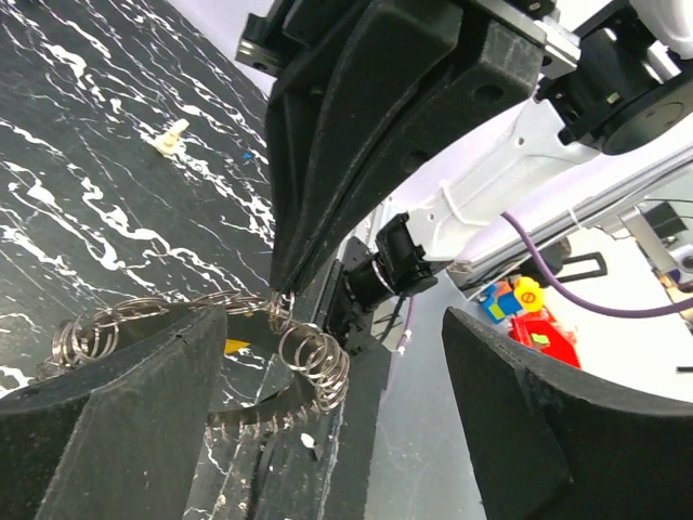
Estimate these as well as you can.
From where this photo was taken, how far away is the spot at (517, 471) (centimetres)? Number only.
8.6

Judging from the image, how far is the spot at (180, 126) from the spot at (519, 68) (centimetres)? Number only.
42.2

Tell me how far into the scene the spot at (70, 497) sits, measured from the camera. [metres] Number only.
0.066

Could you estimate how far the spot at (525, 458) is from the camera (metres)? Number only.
0.082

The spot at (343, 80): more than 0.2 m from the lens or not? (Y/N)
N

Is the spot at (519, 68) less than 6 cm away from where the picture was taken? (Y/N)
N

